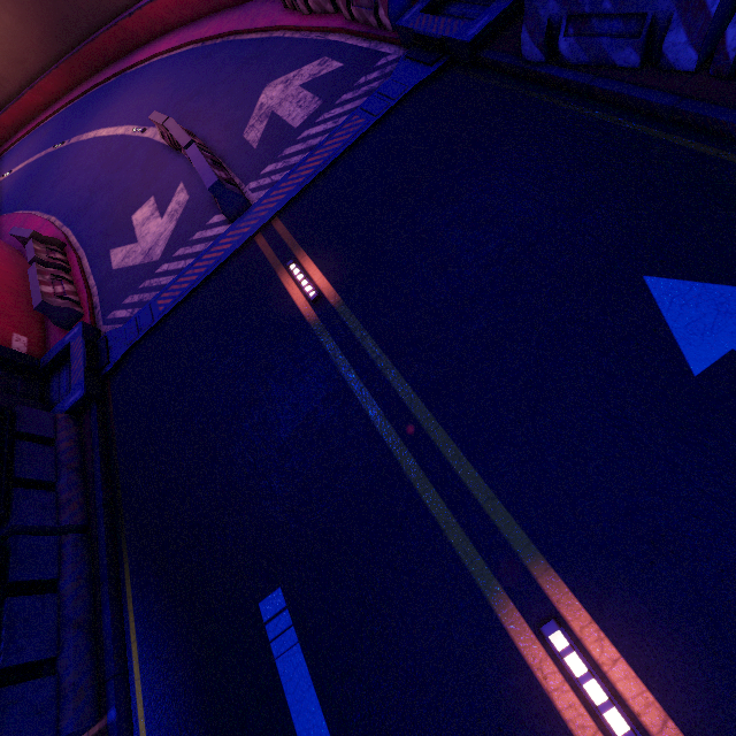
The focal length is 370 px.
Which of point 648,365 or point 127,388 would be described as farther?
point 127,388

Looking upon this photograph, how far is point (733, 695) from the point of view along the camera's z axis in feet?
8.52

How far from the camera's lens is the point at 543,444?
376 cm

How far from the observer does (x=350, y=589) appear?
4.03 m

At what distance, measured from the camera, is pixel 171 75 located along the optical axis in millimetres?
15641

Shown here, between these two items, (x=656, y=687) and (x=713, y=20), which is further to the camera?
(x=713, y=20)

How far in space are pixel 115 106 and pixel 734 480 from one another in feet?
83.0

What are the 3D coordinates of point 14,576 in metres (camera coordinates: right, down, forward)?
(-4.67, 2.76, 4.86)

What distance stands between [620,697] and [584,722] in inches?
13.4

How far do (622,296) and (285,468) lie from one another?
4.57m

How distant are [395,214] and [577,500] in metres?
4.87

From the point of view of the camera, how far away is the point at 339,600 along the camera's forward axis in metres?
4.03

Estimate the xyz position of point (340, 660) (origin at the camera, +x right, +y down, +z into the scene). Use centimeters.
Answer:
(-28, 301, 379)

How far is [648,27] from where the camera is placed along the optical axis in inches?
177

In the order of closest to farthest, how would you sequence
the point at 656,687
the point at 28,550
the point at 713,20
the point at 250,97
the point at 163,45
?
the point at 656,687
the point at 713,20
the point at 28,550
the point at 250,97
the point at 163,45

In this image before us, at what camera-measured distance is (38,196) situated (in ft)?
57.5

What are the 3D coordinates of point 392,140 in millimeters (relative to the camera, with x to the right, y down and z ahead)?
(466, -4279, 6934)

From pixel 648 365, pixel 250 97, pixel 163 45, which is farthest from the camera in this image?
pixel 163 45

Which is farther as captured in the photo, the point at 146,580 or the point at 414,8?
the point at 414,8

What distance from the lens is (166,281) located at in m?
8.65

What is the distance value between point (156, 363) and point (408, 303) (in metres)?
5.38

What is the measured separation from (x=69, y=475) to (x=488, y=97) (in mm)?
9732

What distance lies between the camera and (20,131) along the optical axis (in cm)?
2750
